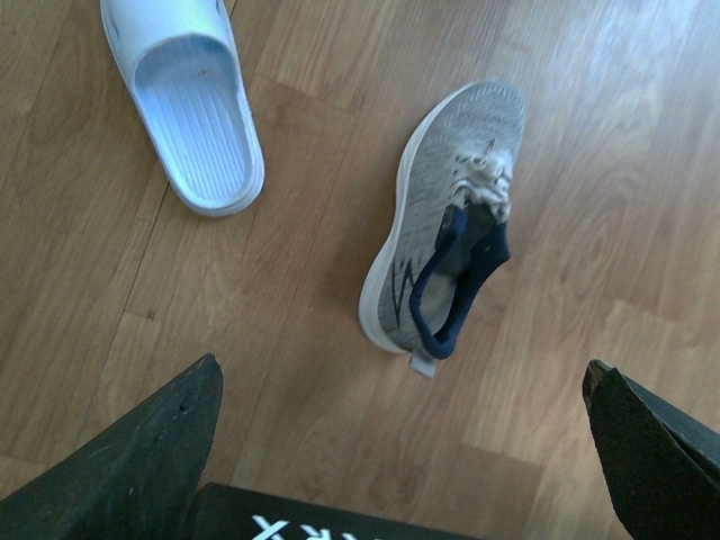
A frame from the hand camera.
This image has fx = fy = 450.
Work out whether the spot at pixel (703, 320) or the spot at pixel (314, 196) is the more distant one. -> spot at pixel (703, 320)
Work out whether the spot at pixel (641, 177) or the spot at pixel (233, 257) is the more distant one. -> spot at pixel (641, 177)
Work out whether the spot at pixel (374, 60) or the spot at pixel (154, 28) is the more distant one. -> spot at pixel (374, 60)
